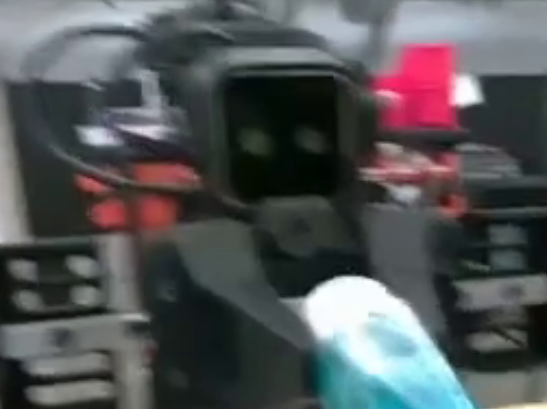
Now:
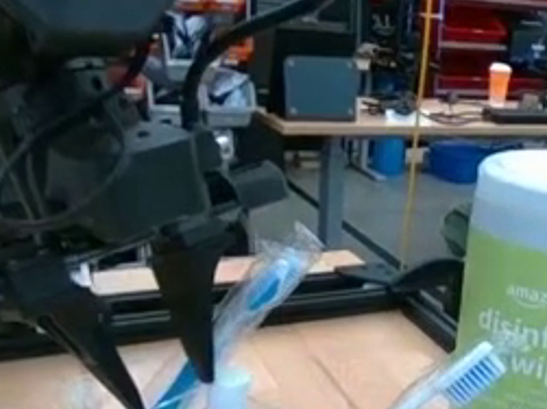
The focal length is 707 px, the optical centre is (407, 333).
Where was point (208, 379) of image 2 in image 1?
out of view
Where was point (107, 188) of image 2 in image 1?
moved
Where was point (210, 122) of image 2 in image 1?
[424, 278]
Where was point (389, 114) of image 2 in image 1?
out of view
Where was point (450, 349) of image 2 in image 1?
out of view
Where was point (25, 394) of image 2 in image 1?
out of view
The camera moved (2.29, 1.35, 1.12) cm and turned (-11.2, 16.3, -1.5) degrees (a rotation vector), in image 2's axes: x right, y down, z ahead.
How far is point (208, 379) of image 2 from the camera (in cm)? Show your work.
Same point in image 1: out of view, so can't triangulate
Depth by eye ≈ 37.0 cm
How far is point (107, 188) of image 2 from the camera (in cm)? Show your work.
Same point in image 1: it moved, so can't triangulate
Depth by eye ≈ 26.6 cm
